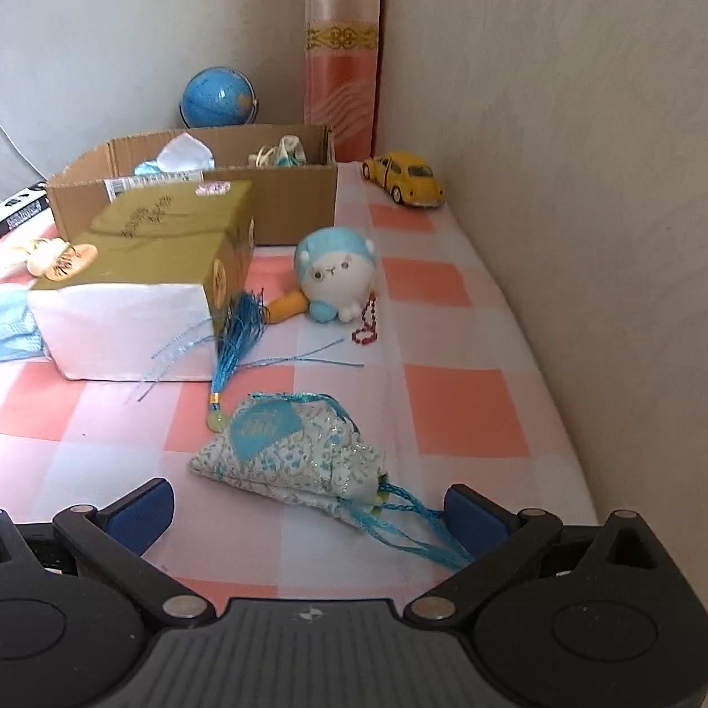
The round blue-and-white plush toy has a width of 4 centimetres.
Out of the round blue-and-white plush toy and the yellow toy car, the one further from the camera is the yellow toy car.
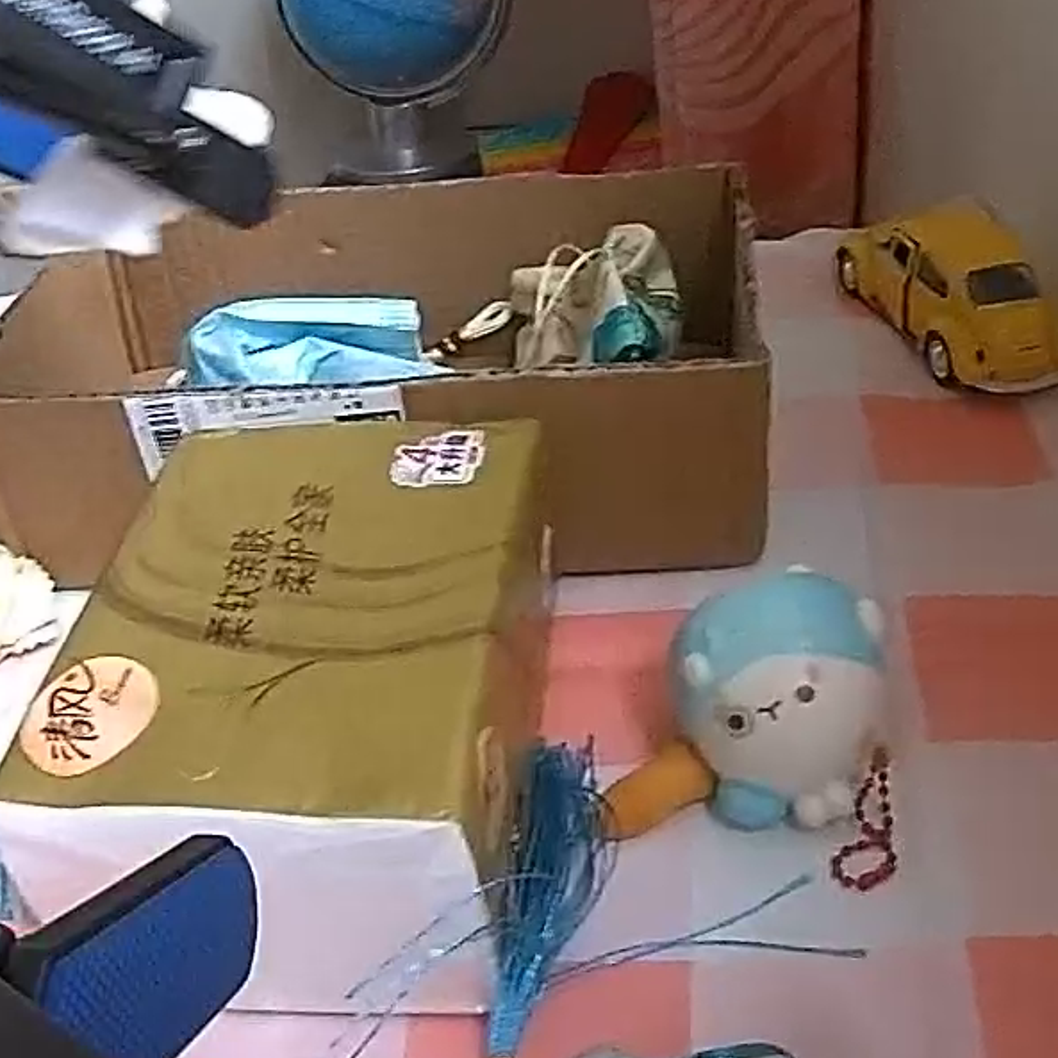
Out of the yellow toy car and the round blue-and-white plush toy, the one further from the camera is the yellow toy car.
